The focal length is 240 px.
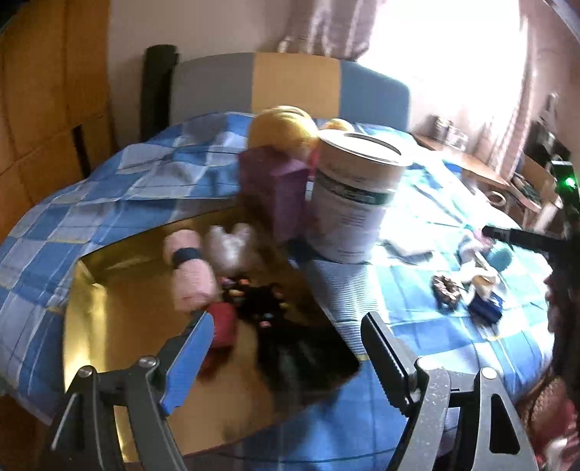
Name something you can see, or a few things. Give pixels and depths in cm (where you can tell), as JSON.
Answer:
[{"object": "purple box", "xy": [277, 188], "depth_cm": 29.3}, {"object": "pink rolled towel", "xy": [190, 277], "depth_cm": 24.3}, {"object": "gold tray", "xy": [83, 308]}]

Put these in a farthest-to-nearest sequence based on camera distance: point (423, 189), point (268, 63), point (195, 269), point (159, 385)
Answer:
point (268, 63) > point (423, 189) > point (195, 269) > point (159, 385)

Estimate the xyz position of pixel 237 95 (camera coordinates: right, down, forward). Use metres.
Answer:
(-0.217, -0.598, 0.865)

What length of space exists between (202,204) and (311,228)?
22.1 cm

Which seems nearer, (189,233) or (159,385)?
(159,385)

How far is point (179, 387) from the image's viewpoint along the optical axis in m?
0.066

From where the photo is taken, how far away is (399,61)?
102.3cm

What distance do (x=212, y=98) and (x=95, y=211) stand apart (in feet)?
2.329

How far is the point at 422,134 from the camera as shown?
127.6 centimetres

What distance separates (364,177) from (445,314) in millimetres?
232

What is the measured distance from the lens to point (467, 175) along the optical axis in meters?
0.874

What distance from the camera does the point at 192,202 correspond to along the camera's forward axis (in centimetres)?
43.4

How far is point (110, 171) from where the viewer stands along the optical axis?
0.580m

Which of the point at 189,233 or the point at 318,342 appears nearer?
the point at 318,342

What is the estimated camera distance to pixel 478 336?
0.244 m

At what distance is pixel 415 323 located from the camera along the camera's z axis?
266 millimetres

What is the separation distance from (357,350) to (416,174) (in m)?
0.596

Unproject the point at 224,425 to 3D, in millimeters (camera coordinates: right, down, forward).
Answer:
(-61, 175, 161)
